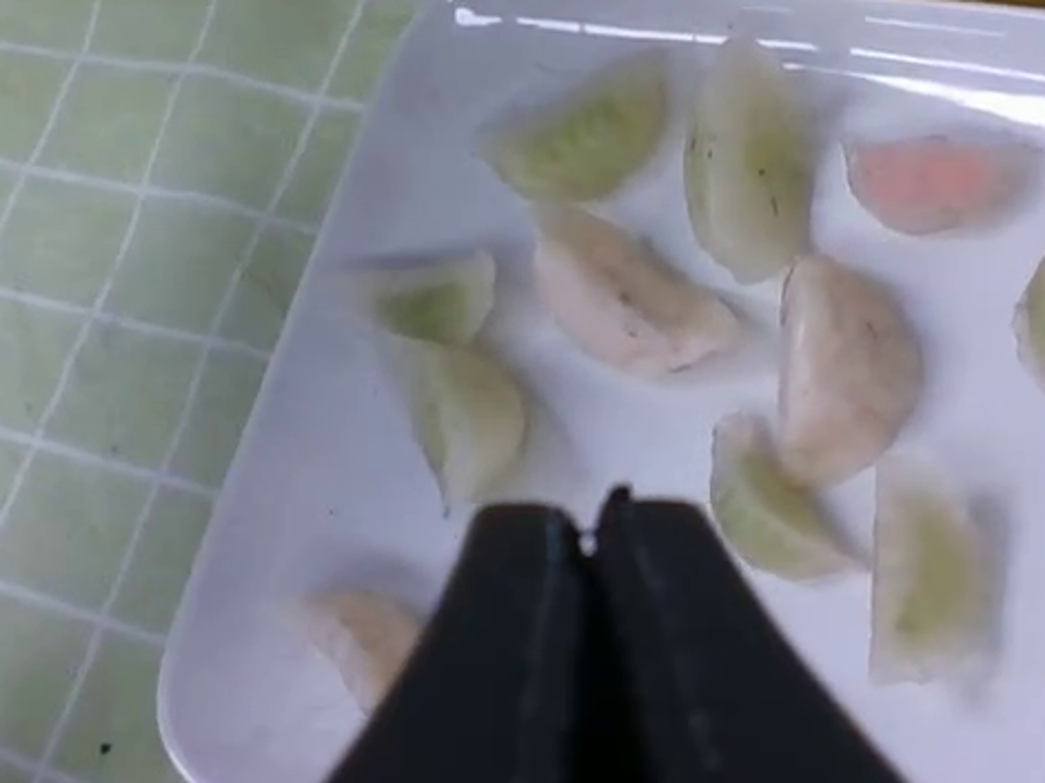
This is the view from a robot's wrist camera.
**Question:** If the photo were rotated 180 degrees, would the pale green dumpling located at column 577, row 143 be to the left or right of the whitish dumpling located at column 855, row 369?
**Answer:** right

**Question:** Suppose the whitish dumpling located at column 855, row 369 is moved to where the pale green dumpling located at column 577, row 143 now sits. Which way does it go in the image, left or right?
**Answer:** left

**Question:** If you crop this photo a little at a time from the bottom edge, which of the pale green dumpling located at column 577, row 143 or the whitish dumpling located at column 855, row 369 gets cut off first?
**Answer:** the whitish dumpling

